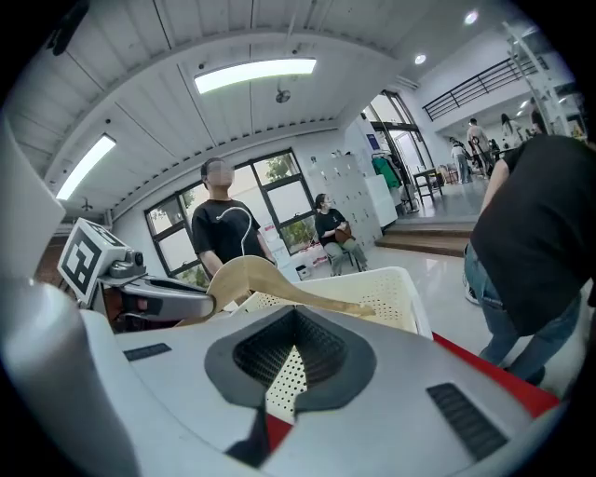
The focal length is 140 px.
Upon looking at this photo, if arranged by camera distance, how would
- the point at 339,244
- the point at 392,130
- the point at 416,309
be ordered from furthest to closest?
the point at 392,130 > the point at 339,244 > the point at 416,309

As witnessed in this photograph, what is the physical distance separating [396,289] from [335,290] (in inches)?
4.78

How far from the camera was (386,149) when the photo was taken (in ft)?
10.378

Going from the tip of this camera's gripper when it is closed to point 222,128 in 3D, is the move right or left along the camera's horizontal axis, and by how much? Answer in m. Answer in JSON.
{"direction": "left", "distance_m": 1.205}

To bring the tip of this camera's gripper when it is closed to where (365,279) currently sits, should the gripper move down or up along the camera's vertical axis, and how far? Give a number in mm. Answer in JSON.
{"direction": "down", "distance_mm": 30}

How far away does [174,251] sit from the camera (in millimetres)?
2435

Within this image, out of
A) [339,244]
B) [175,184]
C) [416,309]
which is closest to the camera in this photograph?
[416,309]

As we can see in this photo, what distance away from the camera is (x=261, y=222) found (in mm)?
2216

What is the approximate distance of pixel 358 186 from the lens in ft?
8.082

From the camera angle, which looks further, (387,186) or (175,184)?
(387,186)

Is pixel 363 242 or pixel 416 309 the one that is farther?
pixel 363 242

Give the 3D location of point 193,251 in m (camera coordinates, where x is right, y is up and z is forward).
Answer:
(-2.130, -0.301, 2.529)

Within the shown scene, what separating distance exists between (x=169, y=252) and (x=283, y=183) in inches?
113.62

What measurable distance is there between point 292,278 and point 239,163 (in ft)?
8.313

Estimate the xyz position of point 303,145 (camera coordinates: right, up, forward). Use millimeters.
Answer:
(148, 1947, 2712)

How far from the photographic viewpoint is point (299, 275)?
237.9cm

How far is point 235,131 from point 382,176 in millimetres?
2985

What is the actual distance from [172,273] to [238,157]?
2819 millimetres

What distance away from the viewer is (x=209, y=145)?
6.755 ft

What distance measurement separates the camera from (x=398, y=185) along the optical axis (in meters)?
2.686

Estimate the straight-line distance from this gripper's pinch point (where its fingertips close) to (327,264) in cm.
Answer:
257.0

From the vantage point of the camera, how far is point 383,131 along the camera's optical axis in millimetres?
3494

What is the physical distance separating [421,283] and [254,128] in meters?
3.448

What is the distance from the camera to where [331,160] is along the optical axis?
2.322 metres

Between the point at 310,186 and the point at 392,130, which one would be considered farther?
the point at 392,130

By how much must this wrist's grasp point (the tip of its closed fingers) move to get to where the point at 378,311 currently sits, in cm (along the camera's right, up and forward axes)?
(17.6, -10.1, 13.8)

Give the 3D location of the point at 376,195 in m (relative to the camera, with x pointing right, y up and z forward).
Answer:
(1.612, 0.830, 2.540)
